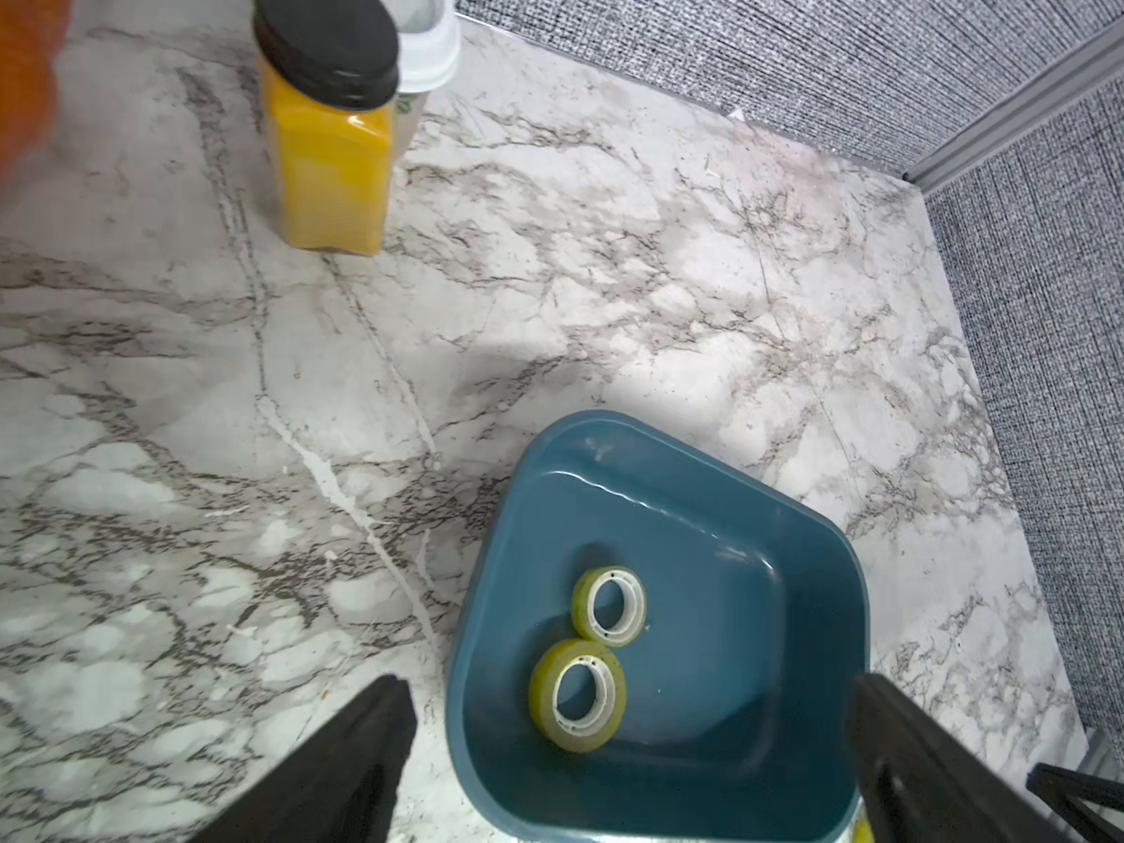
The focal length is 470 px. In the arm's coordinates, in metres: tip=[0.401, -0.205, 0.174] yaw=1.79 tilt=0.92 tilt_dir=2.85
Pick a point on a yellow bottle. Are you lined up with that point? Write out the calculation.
Yellow bottle: pixel (328, 42)
Going straight down, the gripper lands at: (440, 631)
Offset right in the picture ≈ -0.076 m
Offset up in the picture ≈ 0.174 m
Picture right, in the arm's axes = (cos(yaw), sin(yaw)) = (cos(1.79), sin(1.79)) = (-0.217, 0.976)
Picture up, in the arm's axes = (-sin(yaw), cos(yaw)) = (-0.976, -0.217)
Move = offset right · picture right + offset up · picture up = -0.076 · (-0.217, 0.976) + 0.174 · (-0.976, -0.217) = (-0.153, -0.112) m
Target = tip + move = (0.401, -0.205) + (-0.153, -0.112) = (0.248, -0.317) m
Length of the move = √((-0.153)² + (-0.112)²) = 0.190 m
Lined up (within 0.02 m)? 0.190 ≥ 0.02, so no
